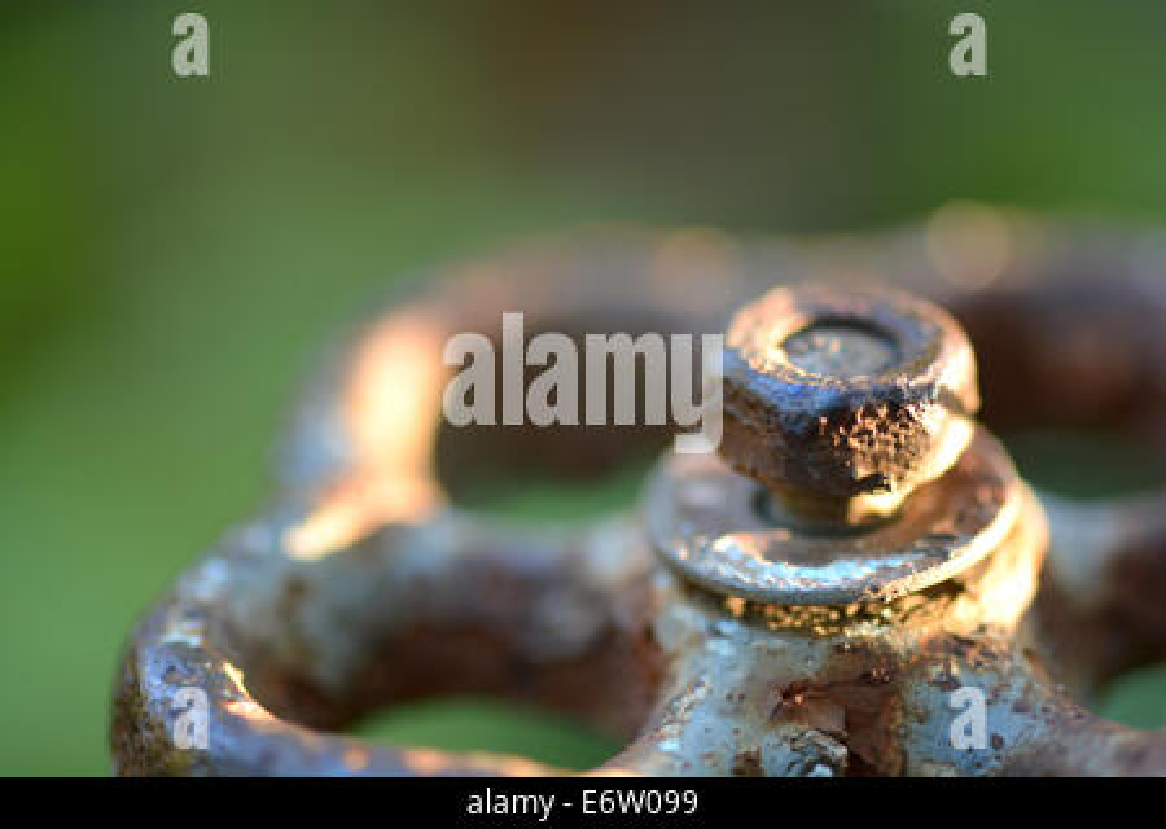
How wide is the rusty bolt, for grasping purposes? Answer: Roughly 1.4 cm
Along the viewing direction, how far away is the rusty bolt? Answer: Roughly 13.2 cm
